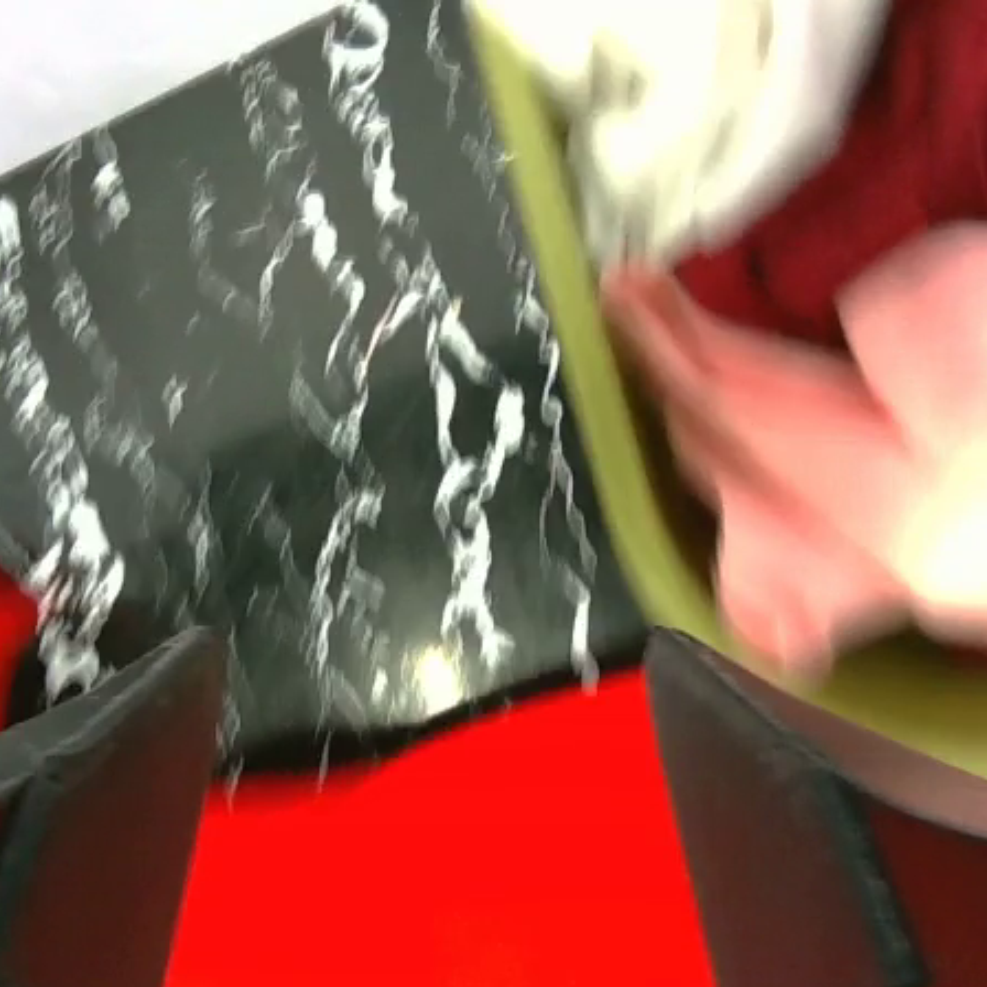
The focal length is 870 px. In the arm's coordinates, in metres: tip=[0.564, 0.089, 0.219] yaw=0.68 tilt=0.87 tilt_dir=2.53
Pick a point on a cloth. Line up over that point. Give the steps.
Cloth: pixel (946, 483)
Where the gripper would land: (602, 562)
Gap right in the picture ≈ 0.089 m
Gap up in the picture ≈ 0.029 m
Picture right, in the arm's axes = (cos(yaw), sin(yaw)) = (cos(0.68), sin(0.68)) = (0.778, 0.629)
Picture up, in the arm's axes = (-sin(yaw), cos(yaw)) = (-0.629, 0.778)
Move = gap right · picture right + gap up · picture up = 0.089 · (0.778, 0.629) + 0.029 · (-0.629, 0.778) = (0.051, 0.079) m
Goal = tip + move = (0.564, 0.089) + (0.051, 0.079) = (0.615, 0.168) m
Distance to move = √(0.051² + 0.079²) = 0.094 m
Lined up already (within 0.02 m)? 0.094 ≥ 0.02, so no
